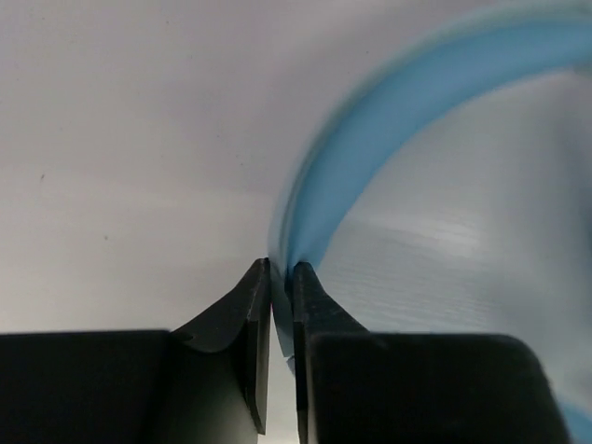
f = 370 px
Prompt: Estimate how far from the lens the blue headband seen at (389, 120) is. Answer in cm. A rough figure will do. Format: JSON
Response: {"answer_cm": 17}

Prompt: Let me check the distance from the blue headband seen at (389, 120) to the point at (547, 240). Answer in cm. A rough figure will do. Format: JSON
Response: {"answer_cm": 9}

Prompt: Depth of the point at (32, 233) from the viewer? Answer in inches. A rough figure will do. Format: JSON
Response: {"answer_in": 7}

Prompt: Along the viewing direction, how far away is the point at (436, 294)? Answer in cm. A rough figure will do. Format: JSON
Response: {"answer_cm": 17}

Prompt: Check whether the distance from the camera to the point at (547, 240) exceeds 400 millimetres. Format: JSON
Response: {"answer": false}

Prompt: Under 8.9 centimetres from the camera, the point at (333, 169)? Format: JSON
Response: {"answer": false}

